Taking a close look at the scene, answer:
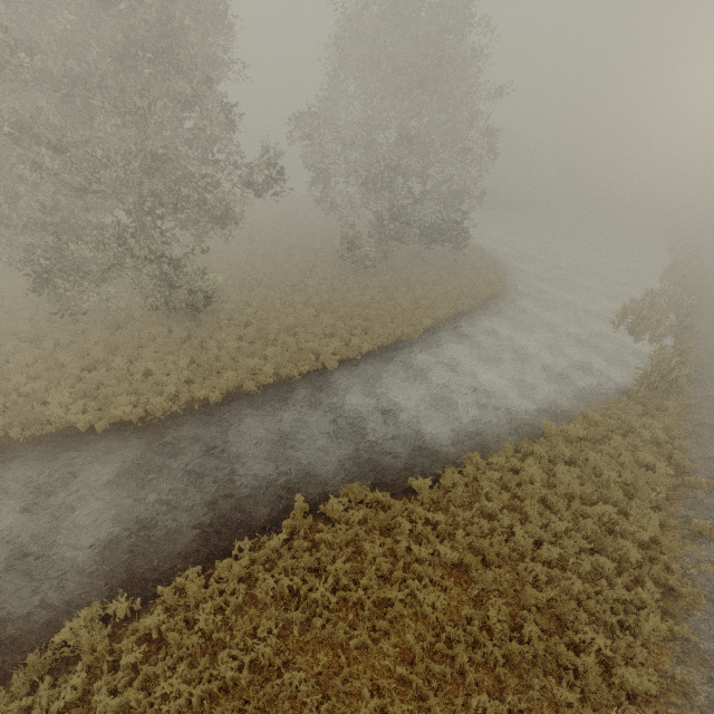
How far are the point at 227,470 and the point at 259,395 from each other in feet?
12.5

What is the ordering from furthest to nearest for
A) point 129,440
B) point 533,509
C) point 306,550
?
point 129,440 > point 533,509 > point 306,550

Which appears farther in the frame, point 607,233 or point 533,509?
point 607,233

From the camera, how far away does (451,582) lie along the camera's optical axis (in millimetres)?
8766

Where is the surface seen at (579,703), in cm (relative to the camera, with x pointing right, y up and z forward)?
(434, -675, 696)

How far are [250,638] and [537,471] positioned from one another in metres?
9.39

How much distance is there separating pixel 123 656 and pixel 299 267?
23.7 m

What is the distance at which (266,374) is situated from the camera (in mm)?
15711

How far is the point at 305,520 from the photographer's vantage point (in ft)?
31.4

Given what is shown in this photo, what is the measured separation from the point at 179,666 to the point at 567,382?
17.8 meters

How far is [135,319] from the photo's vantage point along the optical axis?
18875 mm

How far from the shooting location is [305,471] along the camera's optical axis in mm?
11672

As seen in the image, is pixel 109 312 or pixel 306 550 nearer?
pixel 306 550

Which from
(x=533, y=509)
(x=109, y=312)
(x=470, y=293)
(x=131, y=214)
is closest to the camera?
(x=533, y=509)

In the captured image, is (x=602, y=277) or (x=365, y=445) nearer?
(x=365, y=445)

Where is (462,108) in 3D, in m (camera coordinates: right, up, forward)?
(6.90, 16.24, 23.36)

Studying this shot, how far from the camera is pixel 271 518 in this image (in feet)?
33.3

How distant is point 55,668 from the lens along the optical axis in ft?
23.3

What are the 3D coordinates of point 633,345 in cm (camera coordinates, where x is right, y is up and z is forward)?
(1646, 70, 2128)

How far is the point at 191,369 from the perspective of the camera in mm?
15344
